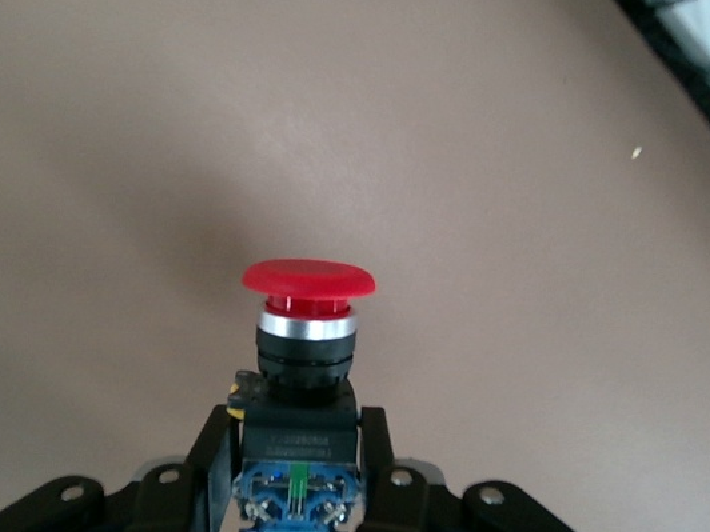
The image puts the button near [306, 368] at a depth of 14 cm.
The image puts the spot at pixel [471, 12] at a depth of 36 cm.
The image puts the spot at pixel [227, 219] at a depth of 36 cm.
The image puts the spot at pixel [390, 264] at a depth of 39 cm.
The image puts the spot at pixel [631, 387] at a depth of 44 cm.
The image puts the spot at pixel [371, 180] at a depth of 38 cm.
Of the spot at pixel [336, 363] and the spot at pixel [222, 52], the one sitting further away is the spot at pixel [222, 52].
